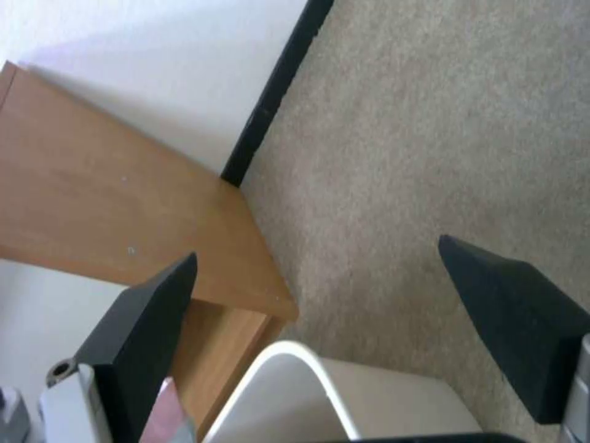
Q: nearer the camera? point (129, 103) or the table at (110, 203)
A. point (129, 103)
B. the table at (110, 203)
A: B
